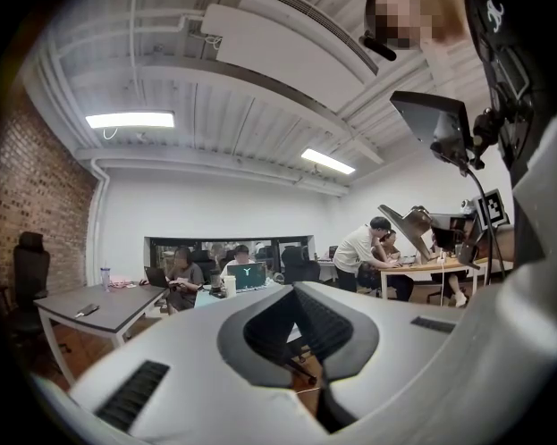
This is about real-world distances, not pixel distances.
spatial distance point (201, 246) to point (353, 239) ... 8.2 feet.
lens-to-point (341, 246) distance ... 5.5 feet.
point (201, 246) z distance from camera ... 7.6 feet.
